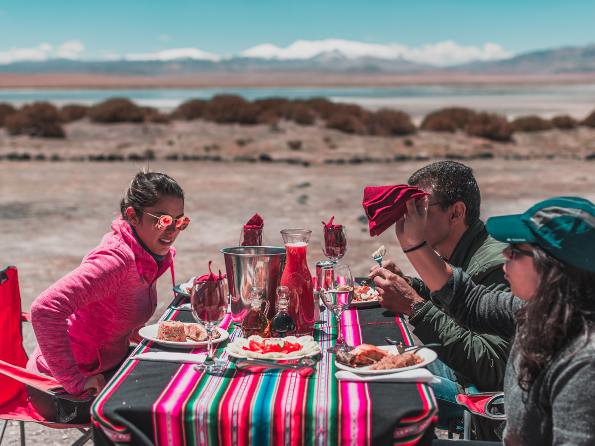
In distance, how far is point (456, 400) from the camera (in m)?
2.29

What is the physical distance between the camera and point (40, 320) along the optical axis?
6.84 feet

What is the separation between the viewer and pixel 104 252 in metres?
2.34

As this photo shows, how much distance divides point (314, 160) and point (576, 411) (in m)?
17.5

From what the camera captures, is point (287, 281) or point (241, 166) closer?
point (287, 281)

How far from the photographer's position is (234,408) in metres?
1.57

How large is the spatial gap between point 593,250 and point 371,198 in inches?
35.5

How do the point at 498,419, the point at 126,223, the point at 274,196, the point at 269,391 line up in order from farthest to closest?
the point at 274,196 → the point at 126,223 → the point at 498,419 → the point at 269,391

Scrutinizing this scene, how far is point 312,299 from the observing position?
2178mm

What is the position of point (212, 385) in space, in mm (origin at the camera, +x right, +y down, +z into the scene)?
(-267, 510, 1721)

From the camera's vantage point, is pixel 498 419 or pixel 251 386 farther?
pixel 498 419

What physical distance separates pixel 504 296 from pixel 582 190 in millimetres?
11903

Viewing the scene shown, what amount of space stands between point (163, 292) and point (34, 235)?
12.4 ft

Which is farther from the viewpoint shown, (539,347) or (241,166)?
(241,166)

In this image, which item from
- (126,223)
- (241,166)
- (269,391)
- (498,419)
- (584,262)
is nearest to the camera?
(584,262)

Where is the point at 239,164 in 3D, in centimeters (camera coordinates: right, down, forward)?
(-191, -193, 1807)

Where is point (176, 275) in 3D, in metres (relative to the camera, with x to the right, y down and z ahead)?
(-1.44, 0.63, 6.49)

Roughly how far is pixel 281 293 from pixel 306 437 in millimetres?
642

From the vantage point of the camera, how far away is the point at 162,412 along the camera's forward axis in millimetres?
1563

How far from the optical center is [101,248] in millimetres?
2360

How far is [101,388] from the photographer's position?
7.43 feet

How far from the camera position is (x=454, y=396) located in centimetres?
250

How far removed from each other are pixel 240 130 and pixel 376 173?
14.5 metres
